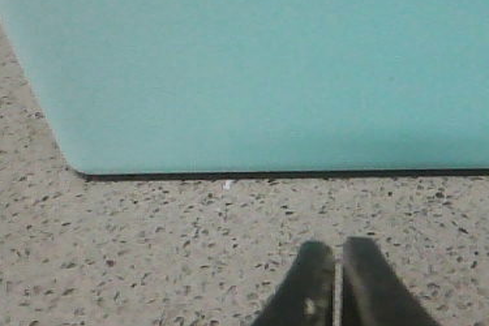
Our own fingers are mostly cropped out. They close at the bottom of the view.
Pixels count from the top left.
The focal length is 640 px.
**Question:** Quick one: lateral offset from the jaws to the large turquoise-blue rectangular box at [357, 18]?
**Answer:** 0.8 centimetres right, roughly.

**Question:** How far forward until the jaws are level with the large turquoise-blue rectangular box at [357, 18]?
**Answer:** 8.0 centimetres or so.

**Question:** What is the vertical displacement of the large turquoise-blue rectangular box at [357, 18] from the gripper axis in the tool frame?
**Answer:** Move 4.0 centimetres up.

